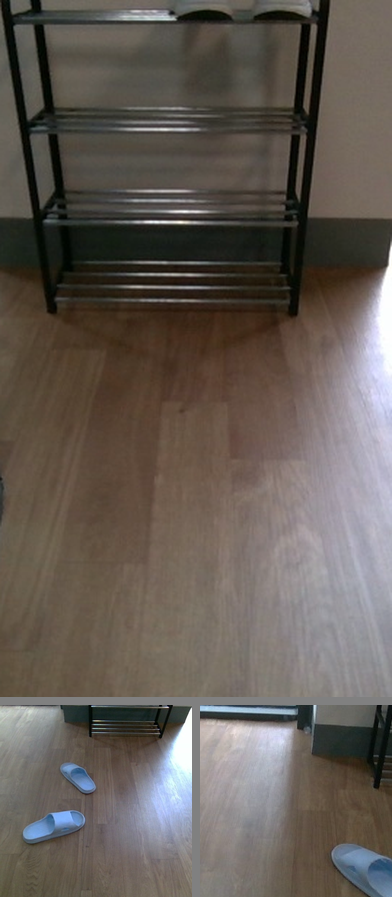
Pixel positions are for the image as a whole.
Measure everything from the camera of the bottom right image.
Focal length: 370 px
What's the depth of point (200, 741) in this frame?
143.9 cm
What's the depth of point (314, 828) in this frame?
96.0 cm
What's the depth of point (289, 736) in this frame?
149.1 cm
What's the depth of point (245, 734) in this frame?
150.7 cm
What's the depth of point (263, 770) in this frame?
123.3 cm
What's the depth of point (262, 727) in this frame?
157.0 cm
